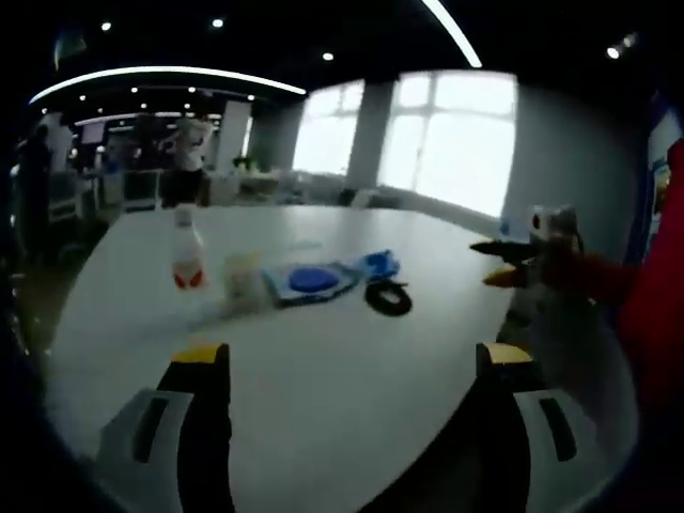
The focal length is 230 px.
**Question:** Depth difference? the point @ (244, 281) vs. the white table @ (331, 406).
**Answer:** 10.9 cm

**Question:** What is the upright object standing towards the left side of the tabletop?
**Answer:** a bottle

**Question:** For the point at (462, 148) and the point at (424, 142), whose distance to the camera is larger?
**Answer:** the point at (424, 142)

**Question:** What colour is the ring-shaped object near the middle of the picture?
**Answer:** black

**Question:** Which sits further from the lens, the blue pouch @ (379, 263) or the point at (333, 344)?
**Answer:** the blue pouch @ (379, 263)

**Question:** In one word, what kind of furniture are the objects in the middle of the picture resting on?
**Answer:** table

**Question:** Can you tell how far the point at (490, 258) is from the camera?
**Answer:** 102.7 cm

